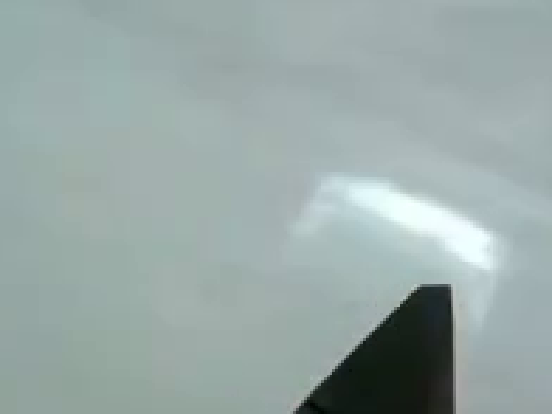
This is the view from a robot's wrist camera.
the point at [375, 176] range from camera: 25 centimeters
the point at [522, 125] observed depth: 25 centimeters
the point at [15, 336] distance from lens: 26 centimeters
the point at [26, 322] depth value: 26 centimeters
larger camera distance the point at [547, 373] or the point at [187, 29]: the point at [187, 29]
